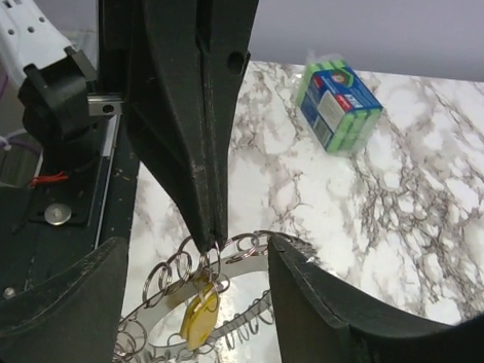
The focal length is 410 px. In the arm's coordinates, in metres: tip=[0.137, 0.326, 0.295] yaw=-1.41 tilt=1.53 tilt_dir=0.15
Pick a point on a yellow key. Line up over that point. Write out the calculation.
Yellow key: at (201, 314)
Spot straight below the gripper: (184, 300)
Gap right in the image ≈ 0.008 m
Gap up in the image ≈ -0.004 m
Image right, in the arm's axes = (cos(yaw), sin(yaw)) = (cos(-1.41), sin(-1.41)) = (0.160, -0.987)
Image up, in the arm's axes = (-sin(yaw), cos(yaw)) = (0.987, 0.160)
Move = gap right * image right + gap up * image up = 0.008 * (0.160, -0.987) + (-0.004) * (0.987, 0.160) = (-0.003, -0.009) m
Target = tip + move = (0.137, 0.326) + (-0.003, -0.009) = (0.134, 0.317) m
Length of the move = sqrt((-0.003)^2 + (-0.009)^2) = 0.009 m
Already lined up (within 0.02 m)? 0.009 < 0.02, so yes
